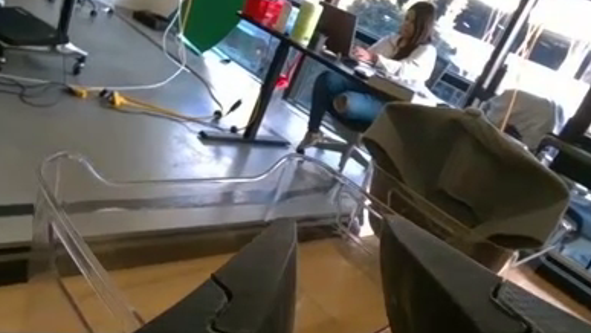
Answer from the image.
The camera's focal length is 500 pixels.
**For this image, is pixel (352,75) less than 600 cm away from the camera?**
Yes

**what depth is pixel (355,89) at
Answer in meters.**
3.213

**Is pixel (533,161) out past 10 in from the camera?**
Yes

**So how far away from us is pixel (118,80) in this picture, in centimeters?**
350.0

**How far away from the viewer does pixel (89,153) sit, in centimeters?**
242.9

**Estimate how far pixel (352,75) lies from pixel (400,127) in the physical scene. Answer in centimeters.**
192.1

